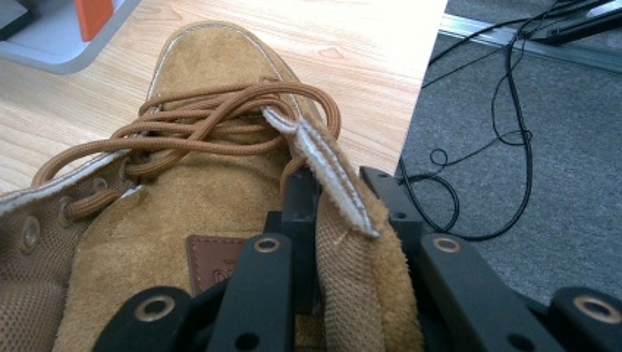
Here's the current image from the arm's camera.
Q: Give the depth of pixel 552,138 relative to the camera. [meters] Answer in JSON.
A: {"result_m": 0.942}
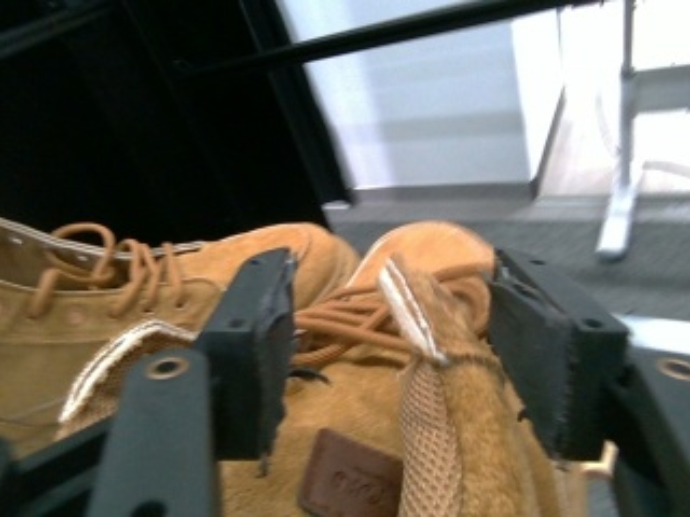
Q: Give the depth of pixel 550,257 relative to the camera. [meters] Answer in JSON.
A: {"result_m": 1.406}
